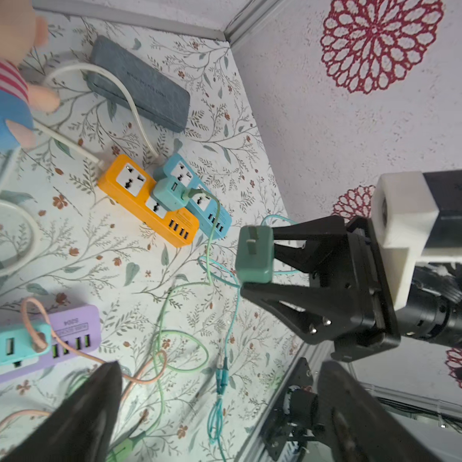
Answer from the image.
What's the horizontal offset of the orange power strip at <125, 181> from the tool tip in this view? Use a full sentence.
Answer:
For the fingers to line up with the orange power strip at <125, 181>, the hand should shift 5.3 in to the left.
Give the lateral move that would center the gripper on the teal plug at <256, 247>. Use a full sentence.
Answer:
The arm's lateral step to align the jaws with the teal plug at <256, 247> is 0.9 in to the right.
Q: lateral offset of the blue power strip at <176, 167> from the end effector's fingertips. Use a full sentence.
Answer:
Measured left/right from the fingertips, the blue power strip at <176, 167> sits 3.0 in to the left.
How much approach distance remains between the fingertips and the blue power strip at <176, 167>? Use a full sentence.
Answer:
Looking down the gripper's axis, the fingertips are behind the blue power strip at <176, 167> by 13.2 in.
How far in front of the end effector tip, along its axis, is the orange power strip at <125, 181>? Use a full sentence.
Answer:
Projected onto the approach axis, the distance from the fingertips to the orange power strip at <125, 181> comes to 10.7 in.
